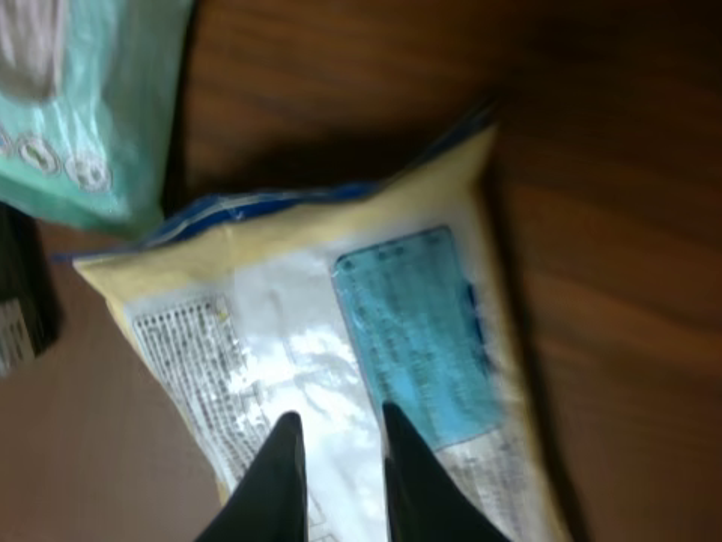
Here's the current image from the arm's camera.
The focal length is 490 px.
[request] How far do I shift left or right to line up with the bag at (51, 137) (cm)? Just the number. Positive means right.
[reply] -7.8
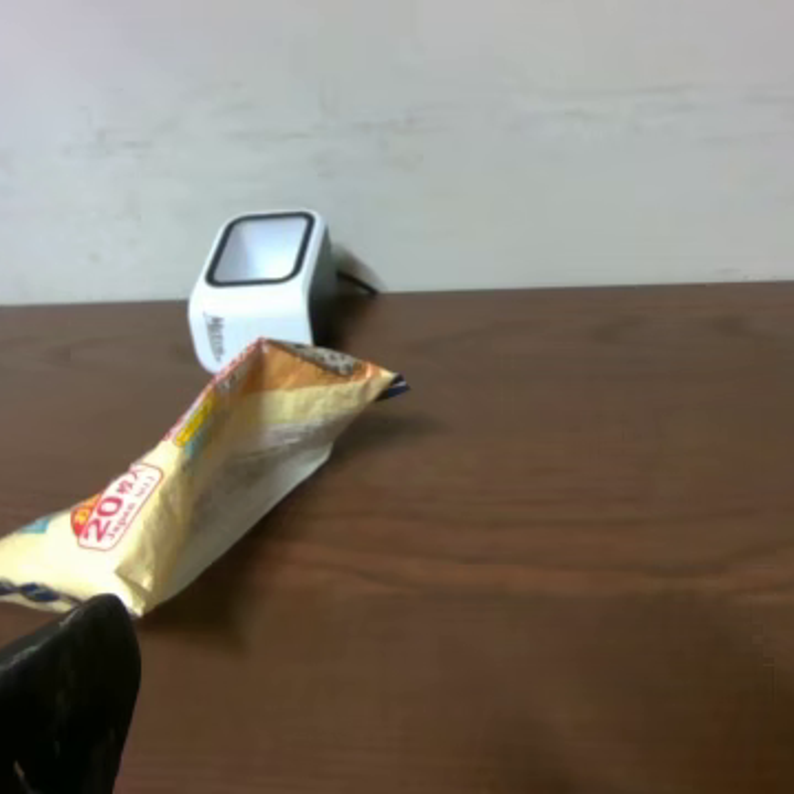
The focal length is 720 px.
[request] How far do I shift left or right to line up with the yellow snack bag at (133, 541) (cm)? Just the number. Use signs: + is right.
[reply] -14.0
